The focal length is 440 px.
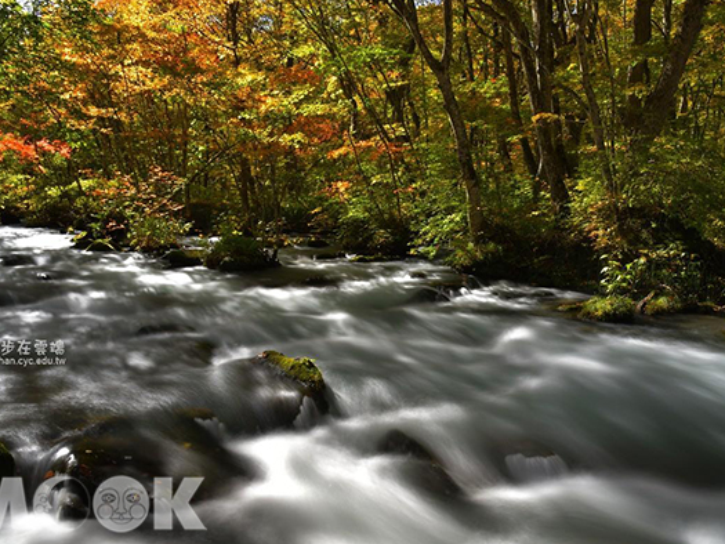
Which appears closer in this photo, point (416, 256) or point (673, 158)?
point (673, 158)

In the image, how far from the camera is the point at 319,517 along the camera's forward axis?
3.00 metres

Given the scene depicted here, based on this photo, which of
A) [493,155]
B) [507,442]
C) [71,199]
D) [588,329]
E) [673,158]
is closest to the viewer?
[507,442]

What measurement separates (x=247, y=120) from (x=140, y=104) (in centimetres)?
957

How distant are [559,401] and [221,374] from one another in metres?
3.61

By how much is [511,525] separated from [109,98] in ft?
60.2

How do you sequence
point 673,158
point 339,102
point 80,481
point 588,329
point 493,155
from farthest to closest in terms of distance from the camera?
point 493,155 → point 339,102 → point 673,158 → point 588,329 → point 80,481

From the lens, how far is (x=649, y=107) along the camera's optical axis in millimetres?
8596

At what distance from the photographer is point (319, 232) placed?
17.3 m

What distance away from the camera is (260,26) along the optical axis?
17.1 metres

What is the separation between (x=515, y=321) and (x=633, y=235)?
9.77 feet

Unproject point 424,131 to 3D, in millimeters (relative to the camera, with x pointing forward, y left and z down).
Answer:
(14955, -2114, -4779)

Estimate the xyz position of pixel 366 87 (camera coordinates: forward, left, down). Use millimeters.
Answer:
(14623, -133, -6151)

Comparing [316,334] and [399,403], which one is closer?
[399,403]

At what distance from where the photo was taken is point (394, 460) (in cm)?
367

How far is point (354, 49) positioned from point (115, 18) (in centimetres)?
850

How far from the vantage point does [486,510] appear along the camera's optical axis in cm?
317

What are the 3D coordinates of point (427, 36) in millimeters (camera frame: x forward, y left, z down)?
(15899, -2346, -8529)

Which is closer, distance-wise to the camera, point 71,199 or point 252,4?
point 252,4

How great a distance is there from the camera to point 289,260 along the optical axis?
39.3 ft

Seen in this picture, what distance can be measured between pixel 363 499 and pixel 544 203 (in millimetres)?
8592

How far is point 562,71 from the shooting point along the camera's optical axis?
32.7ft

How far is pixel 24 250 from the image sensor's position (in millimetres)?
11483
